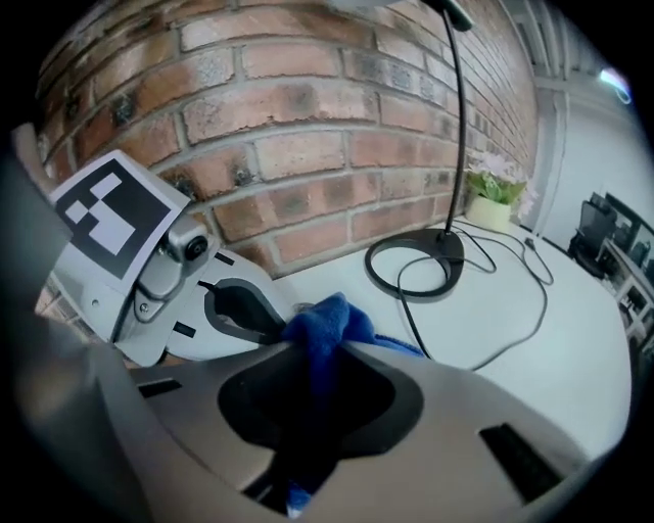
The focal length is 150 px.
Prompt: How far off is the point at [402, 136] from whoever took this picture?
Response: Approx. 19.4cm.

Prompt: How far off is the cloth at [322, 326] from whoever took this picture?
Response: Approx. 9.4cm.

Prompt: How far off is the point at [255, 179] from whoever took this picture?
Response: Approx. 15.9cm.

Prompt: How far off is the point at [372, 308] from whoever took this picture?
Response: Approx. 17.4cm.

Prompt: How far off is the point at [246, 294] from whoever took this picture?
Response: Approx. 11.9cm.

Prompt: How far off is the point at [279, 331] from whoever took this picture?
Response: Approx. 12.1cm.

